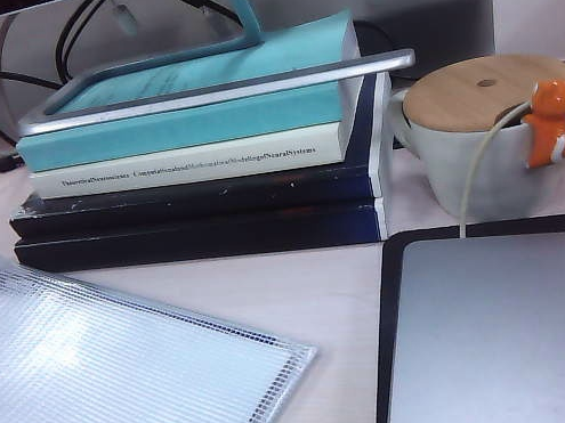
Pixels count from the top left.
estimated depth of the laptop at (530, 348)	0.215 m
farther from lens, the file bag at (96, 392) or pixel (219, 79)	pixel (219, 79)
relative depth pixel (61, 152) wrt pixel (459, 106)	0.095 m
pixel (86, 159) vs the lidded mug at (484, 136) closest	the lidded mug at (484, 136)
pixel (114, 380) depth from viewpoint	0.302 m
which nearer pixel (255, 265) or pixel (304, 359)	pixel (304, 359)
